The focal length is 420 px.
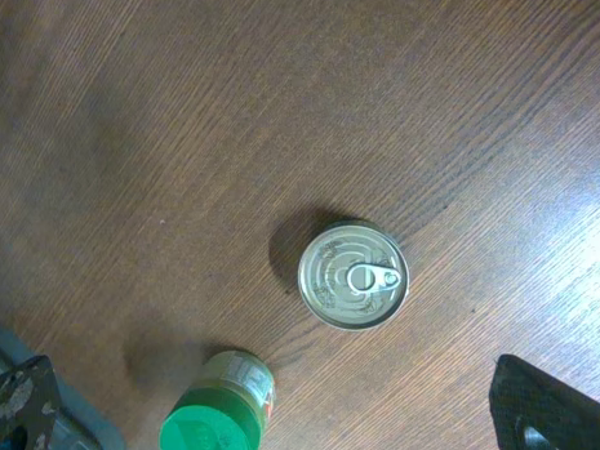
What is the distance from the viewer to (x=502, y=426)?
3.48 inches

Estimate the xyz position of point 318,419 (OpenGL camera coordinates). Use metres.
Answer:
(0.015, -0.163, -0.351)

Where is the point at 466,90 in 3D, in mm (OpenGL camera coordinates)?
(113, 92, -291)

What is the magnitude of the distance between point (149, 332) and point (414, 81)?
29.5 cm

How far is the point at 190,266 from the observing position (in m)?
0.344

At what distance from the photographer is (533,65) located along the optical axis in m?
0.283

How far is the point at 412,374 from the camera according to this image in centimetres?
33.2

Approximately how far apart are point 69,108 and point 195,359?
23.7 cm

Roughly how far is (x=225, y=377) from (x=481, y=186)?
0.756 ft

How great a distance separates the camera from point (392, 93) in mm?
299

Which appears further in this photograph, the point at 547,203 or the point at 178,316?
the point at 178,316

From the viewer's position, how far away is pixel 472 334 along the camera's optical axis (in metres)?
0.319

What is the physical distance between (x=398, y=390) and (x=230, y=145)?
9.22 inches

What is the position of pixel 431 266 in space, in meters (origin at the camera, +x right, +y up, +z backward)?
(0.097, -0.031, -0.315)

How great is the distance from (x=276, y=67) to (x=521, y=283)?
23.6cm

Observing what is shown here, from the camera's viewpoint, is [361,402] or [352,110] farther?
[361,402]

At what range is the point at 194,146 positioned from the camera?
0.327 meters

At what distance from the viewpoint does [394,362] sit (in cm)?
33.3

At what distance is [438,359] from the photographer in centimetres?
32.7

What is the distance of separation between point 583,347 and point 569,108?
0.168 meters

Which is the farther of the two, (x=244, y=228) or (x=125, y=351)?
(x=125, y=351)
